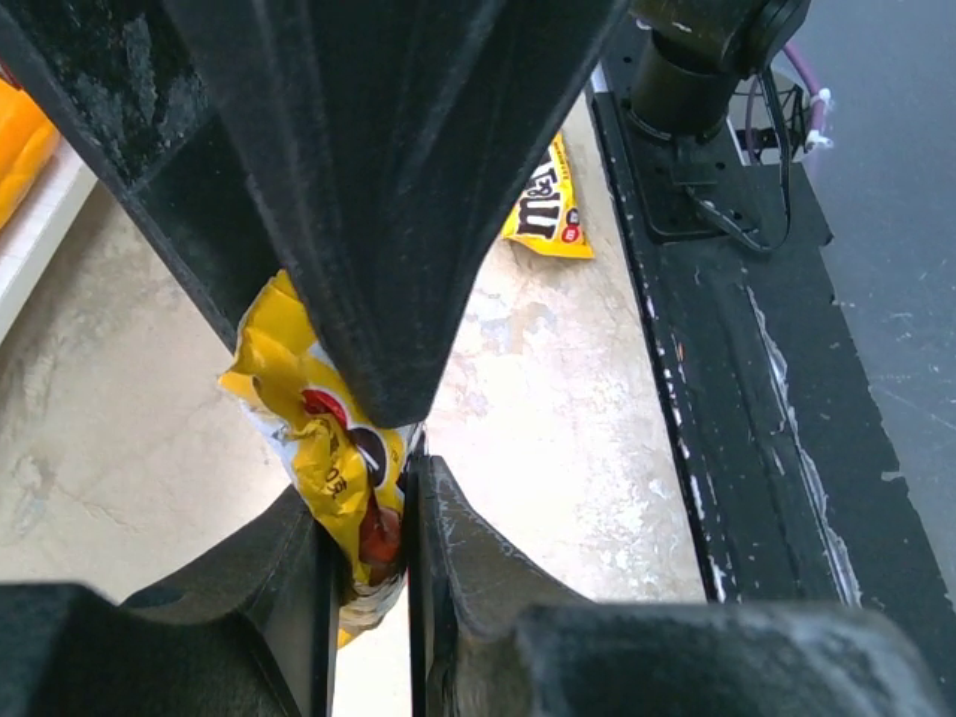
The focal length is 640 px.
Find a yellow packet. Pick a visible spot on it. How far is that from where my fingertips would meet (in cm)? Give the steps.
Where the fingertips would meet: at (380, 473), depth ≈ 14.8 cm
Yellow packet: at (345, 454), depth ≈ 10.2 cm
Ahead = object depth − fingertip depth = 10.2 − 14.8 = -4.6 cm
Right of the fingertips ≈ -0.3 cm
Down from the fingertips ≈ -1.1 cm
Total distance = √(ahead² + right² + down²) = √((-4.6)² + (-0.3)² + (-1.1)²) = 4.7 cm
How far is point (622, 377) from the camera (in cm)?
37.4
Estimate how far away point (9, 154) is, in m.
0.32
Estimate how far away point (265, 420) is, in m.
0.10
